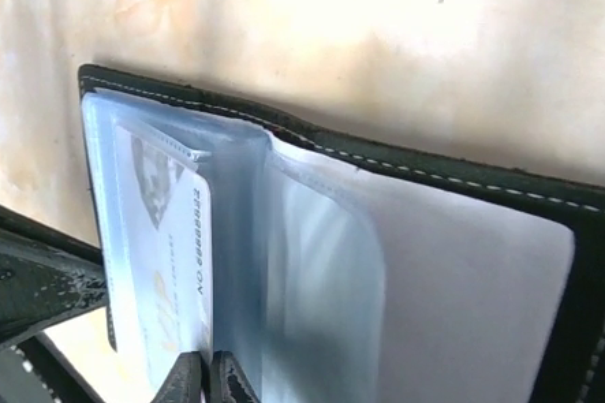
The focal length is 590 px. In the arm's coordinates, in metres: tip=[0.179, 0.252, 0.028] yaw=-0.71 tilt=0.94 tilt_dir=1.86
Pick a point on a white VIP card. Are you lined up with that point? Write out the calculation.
White VIP card: at (163, 185)
Spot straight below the gripper: (256, 341)
Gap right in the picture: about -0.017 m
Gap up in the picture: about 0.042 m
Picture right, in the arm's axes = (cos(yaw), sin(yaw)) = (cos(-0.71), sin(-0.71)) = (0.758, -0.652)
Picture up, in the arm's axes = (-sin(yaw), cos(yaw)) = (0.652, 0.758)
Move = gap right * picture right + gap up * picture up = -0.017 * (0.758, -0.652) + 0.042 * (0.652, 0.758) = (0.014, 0.043) m
Goal = tip + move = (0.179, 0.252) + (0.014, 0.043) = (0.193, 0.295) m
Distance to move = sqrt(0.014^2 + 0.043^2) = 0.045 m
Lined up (within 0.02 m)? 0.045 >= 0.02, so no
